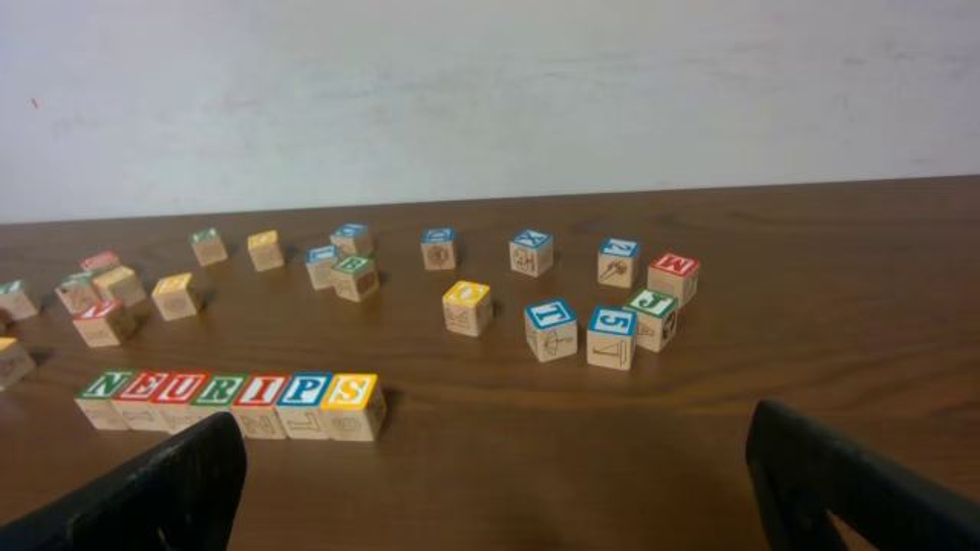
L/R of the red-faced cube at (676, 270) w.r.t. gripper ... right
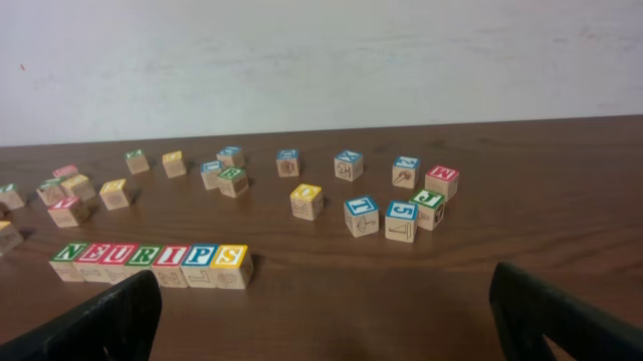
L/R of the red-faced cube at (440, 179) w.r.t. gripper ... right
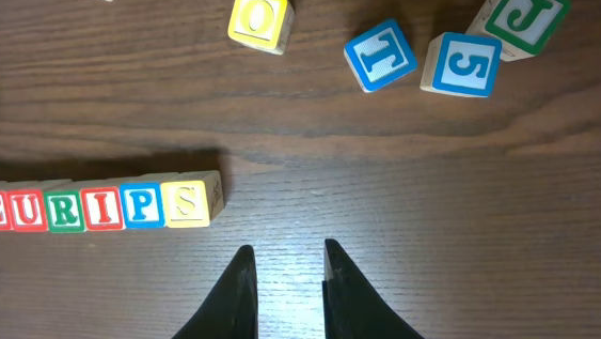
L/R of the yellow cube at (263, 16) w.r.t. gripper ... left
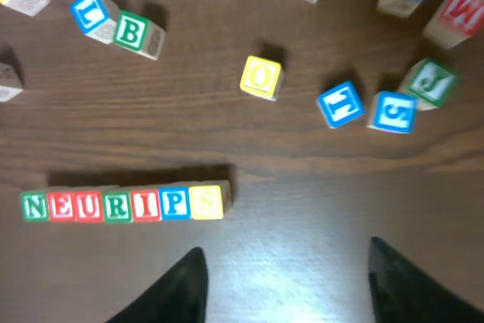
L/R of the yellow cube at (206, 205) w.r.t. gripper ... left
